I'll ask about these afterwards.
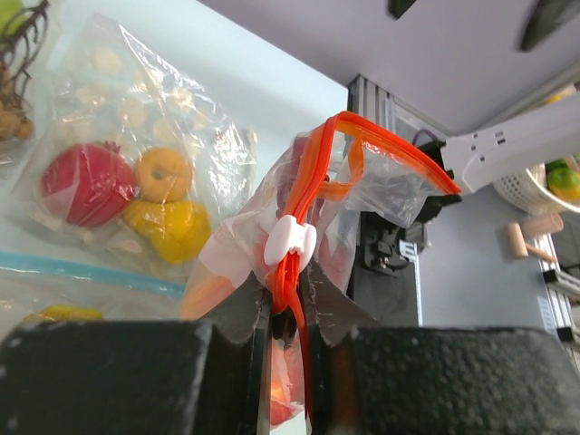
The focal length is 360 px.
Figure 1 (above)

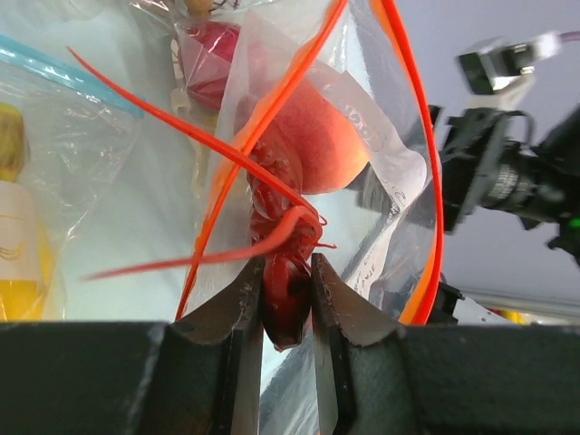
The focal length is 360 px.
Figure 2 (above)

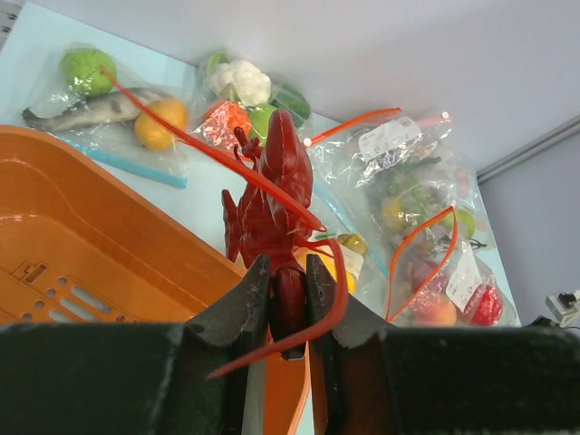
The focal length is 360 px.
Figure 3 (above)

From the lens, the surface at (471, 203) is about 0.68m away.
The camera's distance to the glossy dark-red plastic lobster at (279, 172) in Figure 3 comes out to 0.15m.
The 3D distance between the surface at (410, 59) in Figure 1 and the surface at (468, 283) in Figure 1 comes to 0.42m.
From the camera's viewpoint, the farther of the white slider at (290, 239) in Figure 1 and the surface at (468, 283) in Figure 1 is the surface at (468, 283) in Figure 1.
